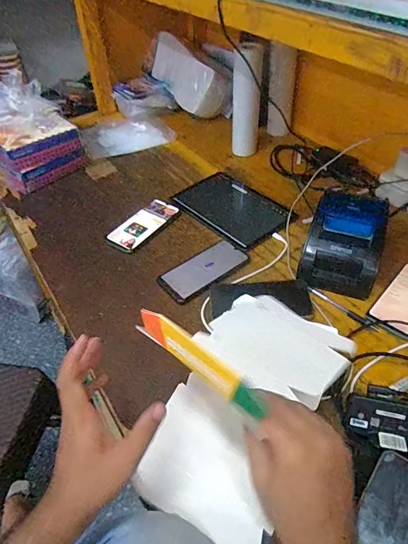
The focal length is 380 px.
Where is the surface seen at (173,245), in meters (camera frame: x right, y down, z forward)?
(-0.062, -0.052, 0.765)

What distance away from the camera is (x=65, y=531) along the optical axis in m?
0.353

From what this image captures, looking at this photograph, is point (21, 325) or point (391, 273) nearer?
point (391, 273)

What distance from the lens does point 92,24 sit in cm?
103.8

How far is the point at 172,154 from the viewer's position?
3.305 feet

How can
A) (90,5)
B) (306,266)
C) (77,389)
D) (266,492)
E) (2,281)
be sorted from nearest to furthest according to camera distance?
(266,492) < (77,389) < (306,266) < (90,5) < (2,281)

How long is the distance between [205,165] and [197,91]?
24.5 centimetres

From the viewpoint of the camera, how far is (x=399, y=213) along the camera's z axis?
0.736m

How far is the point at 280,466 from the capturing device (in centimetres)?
32.8

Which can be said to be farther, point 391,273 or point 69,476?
point 391,273

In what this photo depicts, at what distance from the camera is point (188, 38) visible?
3.745ft

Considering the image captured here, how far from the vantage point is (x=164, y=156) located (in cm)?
100.3

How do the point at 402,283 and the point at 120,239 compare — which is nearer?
the point at 402,283

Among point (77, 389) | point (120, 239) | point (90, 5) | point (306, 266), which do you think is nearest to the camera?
point (77, 389)

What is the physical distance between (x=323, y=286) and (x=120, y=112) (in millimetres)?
833

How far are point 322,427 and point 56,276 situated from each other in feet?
1.799

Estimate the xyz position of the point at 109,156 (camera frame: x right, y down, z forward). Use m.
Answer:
(-0.250, -0.307, 1.012)

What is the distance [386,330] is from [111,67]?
1.040m

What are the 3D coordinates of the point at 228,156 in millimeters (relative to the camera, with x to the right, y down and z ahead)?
(63, -301, 988)

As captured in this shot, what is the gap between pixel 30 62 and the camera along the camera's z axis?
64.72 inches

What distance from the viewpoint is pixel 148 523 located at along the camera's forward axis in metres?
0.374

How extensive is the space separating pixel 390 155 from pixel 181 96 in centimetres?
59.7

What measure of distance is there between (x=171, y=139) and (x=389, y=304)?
725 mm
